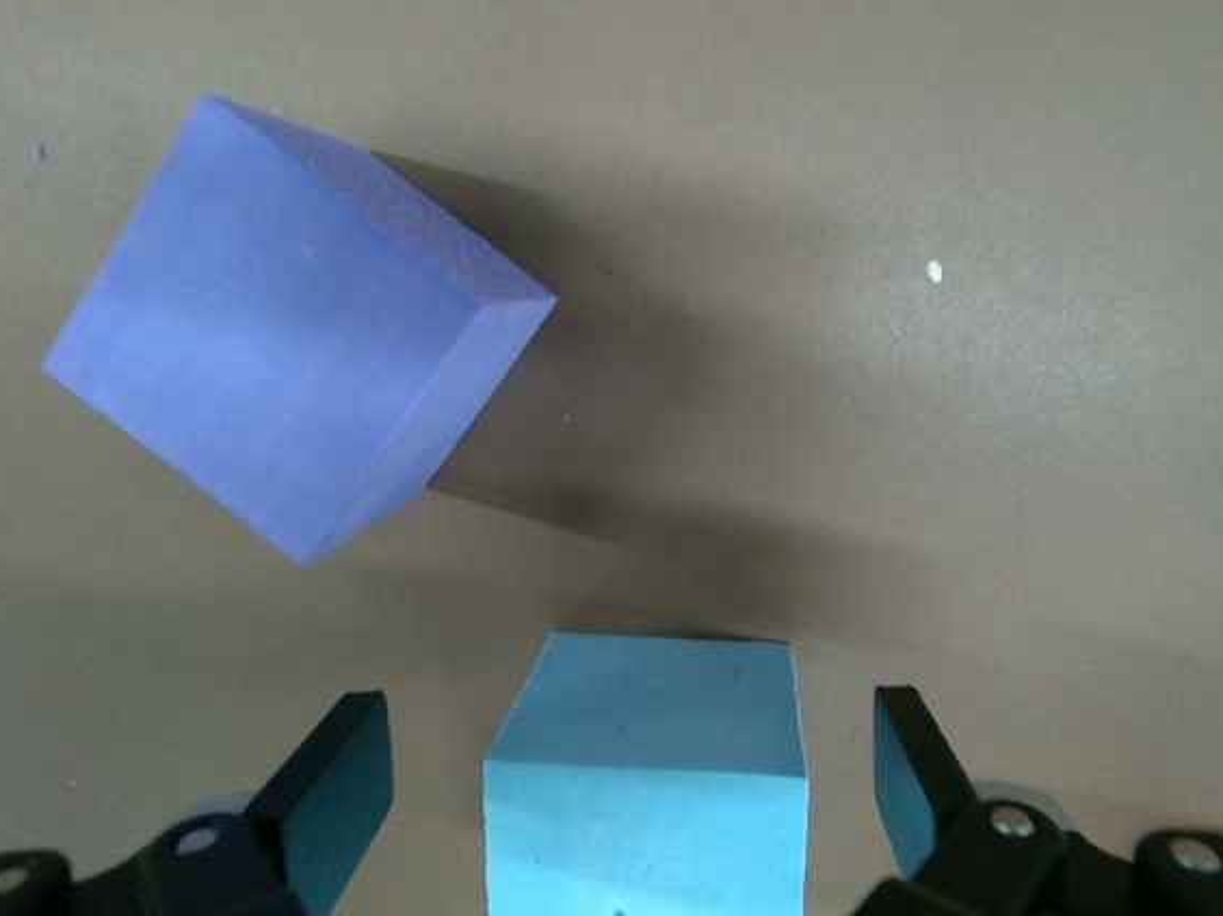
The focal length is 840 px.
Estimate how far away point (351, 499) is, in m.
0.153
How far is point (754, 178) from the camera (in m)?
0.195
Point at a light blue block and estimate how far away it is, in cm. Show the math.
Location: (646, 769)
Endpoints: (485, 774), (806, 774)
Size in the image = 806 - 485 = 321 px
Actual size ~ 6.1 cm
Depth = focal length * actual size / size in the image = 840 * 6.1 / 321 = 16.0 cm
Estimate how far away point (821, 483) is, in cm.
20.3
